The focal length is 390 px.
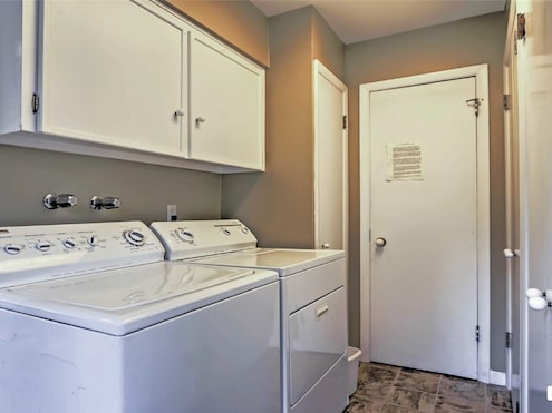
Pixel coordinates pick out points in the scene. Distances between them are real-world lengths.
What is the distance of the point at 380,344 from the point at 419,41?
2099mm

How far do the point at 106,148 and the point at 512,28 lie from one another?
1.94 meters

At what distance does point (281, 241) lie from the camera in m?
2.34

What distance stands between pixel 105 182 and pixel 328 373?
4.44ft

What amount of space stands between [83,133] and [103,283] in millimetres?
505

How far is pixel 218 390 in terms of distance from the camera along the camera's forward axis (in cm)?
105

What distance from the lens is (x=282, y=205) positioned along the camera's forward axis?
235cm

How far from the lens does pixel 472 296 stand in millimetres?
2583

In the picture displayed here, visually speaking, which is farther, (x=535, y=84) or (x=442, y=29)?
(x=442, y=29)

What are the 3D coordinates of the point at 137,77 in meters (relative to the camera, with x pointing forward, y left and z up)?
(1.46, 0.53, 0.50)

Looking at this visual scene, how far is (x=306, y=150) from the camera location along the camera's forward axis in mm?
2298

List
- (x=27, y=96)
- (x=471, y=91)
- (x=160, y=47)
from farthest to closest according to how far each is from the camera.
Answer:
(x=471, y=91)
(x=160, y=47)
(x=27, y=96)

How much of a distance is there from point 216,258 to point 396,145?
5.30ft

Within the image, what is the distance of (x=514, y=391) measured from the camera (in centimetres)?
207

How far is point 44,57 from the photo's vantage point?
112 centimetres

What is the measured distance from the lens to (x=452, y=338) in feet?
8.64

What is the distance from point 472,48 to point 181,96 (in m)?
1.94

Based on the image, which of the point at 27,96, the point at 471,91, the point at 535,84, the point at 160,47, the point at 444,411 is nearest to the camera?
the point at 27,96

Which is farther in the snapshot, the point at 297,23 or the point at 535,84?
the point at 297,23

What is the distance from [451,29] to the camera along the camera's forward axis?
2607mm

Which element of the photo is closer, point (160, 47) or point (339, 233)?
point (160, 47)

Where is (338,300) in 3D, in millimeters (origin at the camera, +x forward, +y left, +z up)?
(2020, -316, -480)

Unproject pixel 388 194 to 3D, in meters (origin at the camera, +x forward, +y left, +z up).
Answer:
(2.79, -0.78, 0.09)
